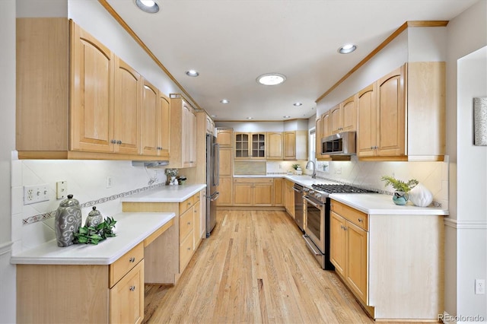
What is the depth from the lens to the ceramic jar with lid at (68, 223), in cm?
135.2
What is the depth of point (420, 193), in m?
1.94
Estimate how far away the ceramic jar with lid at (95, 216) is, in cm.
154.9
